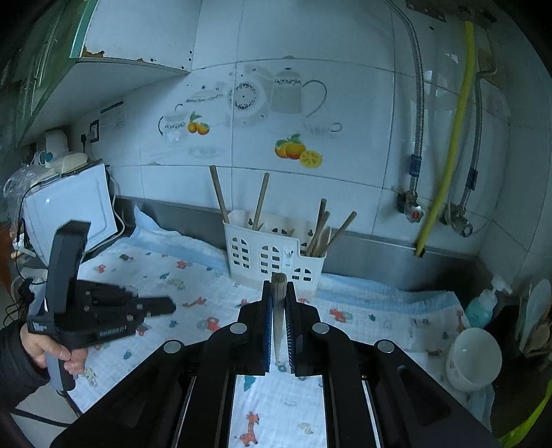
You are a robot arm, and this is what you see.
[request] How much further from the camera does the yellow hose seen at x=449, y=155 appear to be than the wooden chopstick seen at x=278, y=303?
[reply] 16 centimeters.
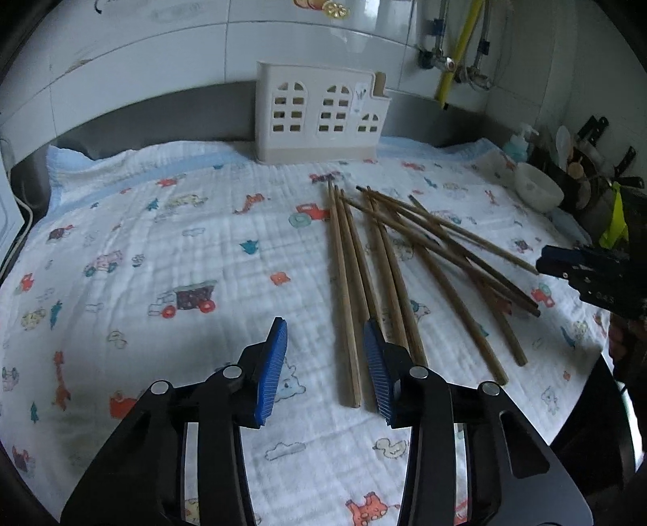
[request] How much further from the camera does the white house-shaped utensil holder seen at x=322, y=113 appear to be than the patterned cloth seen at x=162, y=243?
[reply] 9 centimeters.
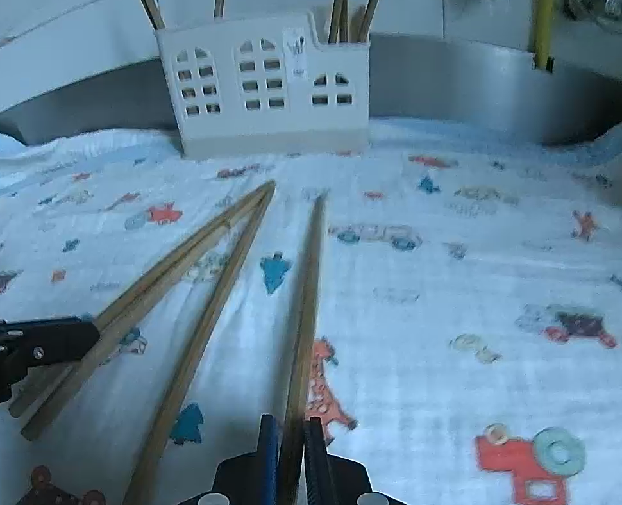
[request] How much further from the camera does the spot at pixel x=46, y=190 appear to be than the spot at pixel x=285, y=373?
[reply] 23 centimeters.
